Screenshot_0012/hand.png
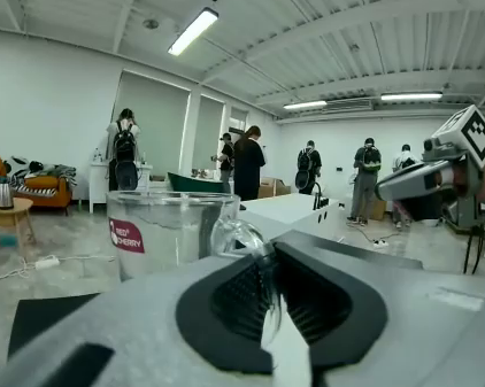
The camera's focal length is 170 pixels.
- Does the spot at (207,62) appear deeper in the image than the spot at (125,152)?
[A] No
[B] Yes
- B
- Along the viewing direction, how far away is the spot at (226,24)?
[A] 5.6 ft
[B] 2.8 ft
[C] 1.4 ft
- A
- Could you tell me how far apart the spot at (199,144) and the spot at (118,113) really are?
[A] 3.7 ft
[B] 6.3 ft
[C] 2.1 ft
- B
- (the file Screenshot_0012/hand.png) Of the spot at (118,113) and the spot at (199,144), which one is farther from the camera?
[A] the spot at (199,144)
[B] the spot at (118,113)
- A
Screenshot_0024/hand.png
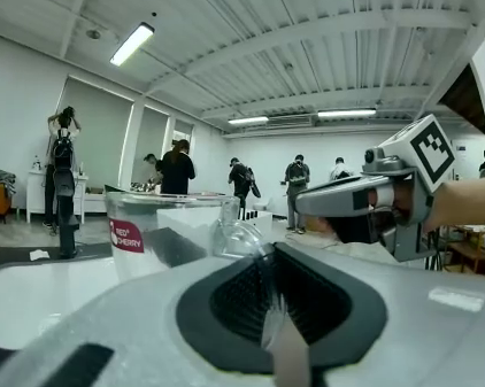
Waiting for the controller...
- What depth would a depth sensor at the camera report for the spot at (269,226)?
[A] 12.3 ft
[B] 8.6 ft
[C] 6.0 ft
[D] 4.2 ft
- B
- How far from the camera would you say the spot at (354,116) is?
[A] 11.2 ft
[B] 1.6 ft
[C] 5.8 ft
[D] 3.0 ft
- A
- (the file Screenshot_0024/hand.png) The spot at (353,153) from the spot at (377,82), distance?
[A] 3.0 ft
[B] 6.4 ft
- B
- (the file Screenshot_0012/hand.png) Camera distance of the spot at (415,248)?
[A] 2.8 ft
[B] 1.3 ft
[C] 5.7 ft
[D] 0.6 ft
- C
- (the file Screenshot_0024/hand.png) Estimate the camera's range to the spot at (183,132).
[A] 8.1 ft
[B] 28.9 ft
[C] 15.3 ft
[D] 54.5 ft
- C
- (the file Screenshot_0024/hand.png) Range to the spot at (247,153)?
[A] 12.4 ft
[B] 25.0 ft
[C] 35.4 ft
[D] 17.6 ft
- D
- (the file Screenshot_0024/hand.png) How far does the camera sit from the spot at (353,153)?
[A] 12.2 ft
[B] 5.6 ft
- A
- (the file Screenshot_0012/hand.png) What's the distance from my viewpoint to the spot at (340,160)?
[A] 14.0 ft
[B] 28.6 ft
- A
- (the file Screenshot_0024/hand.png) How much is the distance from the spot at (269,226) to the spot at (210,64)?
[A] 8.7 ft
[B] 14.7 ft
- A
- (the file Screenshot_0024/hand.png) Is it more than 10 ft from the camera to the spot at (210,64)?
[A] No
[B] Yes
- A
